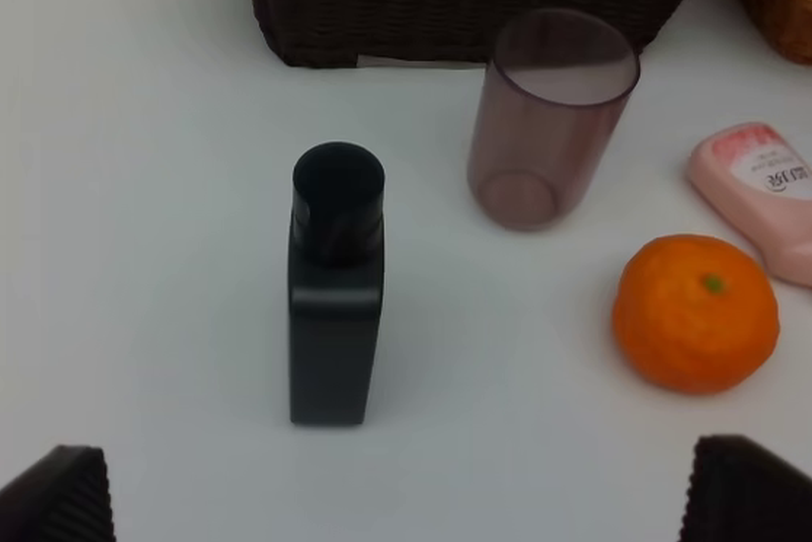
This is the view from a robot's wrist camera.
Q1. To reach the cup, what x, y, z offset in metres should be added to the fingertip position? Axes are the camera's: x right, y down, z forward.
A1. (0.075, -0.089, 0.263)

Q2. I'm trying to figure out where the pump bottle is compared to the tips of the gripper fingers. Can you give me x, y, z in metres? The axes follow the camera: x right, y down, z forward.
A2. (-0.016, -0.020, 0.173)

